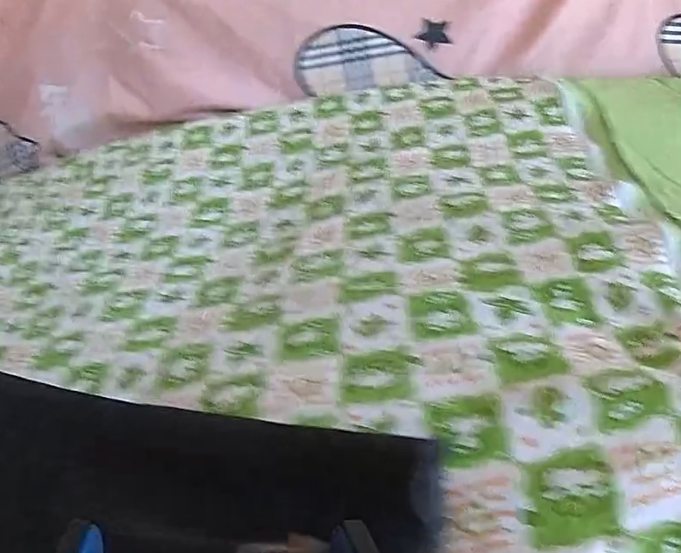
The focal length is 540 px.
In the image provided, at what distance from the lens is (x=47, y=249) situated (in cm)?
52.9

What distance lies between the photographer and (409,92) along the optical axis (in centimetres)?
60.0

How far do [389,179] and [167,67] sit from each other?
34.6 cm

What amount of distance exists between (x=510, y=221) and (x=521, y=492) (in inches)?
9.62

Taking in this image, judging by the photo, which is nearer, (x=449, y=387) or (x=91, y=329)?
(x=449, y=387)

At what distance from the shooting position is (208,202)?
54.5 centimetres

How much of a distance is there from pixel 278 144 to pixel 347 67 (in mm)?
149

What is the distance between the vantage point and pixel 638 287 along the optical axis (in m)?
0.307

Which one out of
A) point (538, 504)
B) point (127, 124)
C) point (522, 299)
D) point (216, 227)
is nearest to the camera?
point (538, 504)

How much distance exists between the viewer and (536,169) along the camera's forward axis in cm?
46.7

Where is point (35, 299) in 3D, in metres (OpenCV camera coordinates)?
(-0.293, 0.013, 0.459)

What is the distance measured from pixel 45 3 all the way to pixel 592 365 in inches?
29.11

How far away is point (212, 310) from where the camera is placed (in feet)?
1.274

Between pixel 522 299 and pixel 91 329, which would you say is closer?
pixel 522 299

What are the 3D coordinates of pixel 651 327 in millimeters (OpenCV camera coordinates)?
(188, 18, 280)

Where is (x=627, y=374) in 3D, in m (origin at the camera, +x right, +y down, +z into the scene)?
(0.150, 0.040, 0.243)

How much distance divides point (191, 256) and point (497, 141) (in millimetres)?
320

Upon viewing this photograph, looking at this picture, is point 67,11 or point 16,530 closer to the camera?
point 16,530

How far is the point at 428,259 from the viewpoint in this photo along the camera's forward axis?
14.90 inches

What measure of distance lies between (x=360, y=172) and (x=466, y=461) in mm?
351

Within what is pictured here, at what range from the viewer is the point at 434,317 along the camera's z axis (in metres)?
0.318

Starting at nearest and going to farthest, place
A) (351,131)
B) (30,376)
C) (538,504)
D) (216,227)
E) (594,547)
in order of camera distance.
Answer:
1. (594,547)
2. (538,504)
3. (30,376)
4. (216,227)
5. (351,131)

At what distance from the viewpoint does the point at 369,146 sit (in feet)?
1.805
